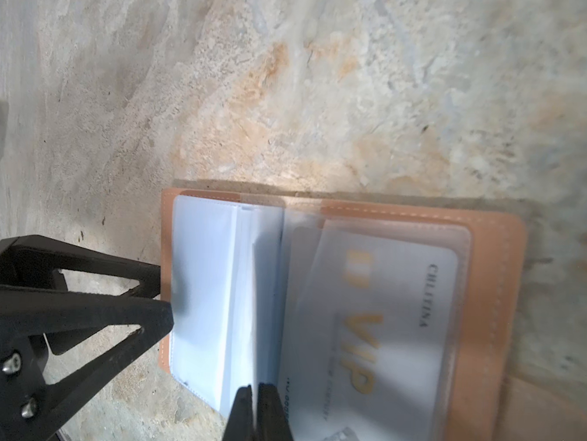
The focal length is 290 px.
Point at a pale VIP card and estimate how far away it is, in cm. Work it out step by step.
Pixel: (369, 297)
Edges: (282, 348), (441, 366)
Span in pixels = sqrt((441 - 282)^2 + (366 - 348)^2) = 160 px
Actual span ≈ 5.7 cm
Depth = focal length * actual span / span in pixels = 290 * 5.7 / 160 = 10.3 cm
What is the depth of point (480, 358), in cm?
8.3
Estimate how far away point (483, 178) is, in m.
0.086
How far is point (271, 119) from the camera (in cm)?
13.3
